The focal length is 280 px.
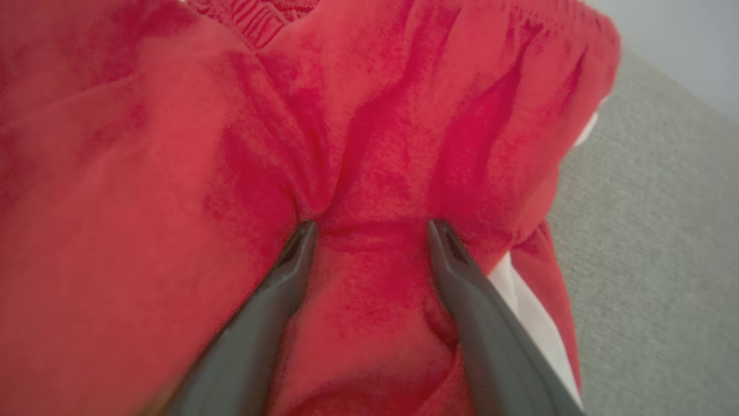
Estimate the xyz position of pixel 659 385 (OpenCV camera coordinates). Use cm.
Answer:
(9.1, 5.2, 8.1)

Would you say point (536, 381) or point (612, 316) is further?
point (612, 316)

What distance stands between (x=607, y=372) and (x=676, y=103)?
127 millimetres

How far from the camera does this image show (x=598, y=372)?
8.0cm

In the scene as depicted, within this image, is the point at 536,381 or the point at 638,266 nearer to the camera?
the point at 536,381

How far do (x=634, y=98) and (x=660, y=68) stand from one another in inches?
1.46

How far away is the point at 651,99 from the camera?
0.12m

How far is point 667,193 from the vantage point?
0.10m

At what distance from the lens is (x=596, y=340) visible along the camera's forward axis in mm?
82

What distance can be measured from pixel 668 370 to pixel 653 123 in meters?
0.10

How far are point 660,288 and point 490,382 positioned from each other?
7.8 centimetres

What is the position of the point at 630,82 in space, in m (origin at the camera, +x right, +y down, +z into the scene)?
(0.115, -0.060, 0.116)

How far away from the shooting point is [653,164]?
10.4 centimetres

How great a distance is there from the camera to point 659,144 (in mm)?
108

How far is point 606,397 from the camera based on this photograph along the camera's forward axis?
7.8 cm

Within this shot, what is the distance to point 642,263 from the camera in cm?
9.2

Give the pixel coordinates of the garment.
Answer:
(173,174)
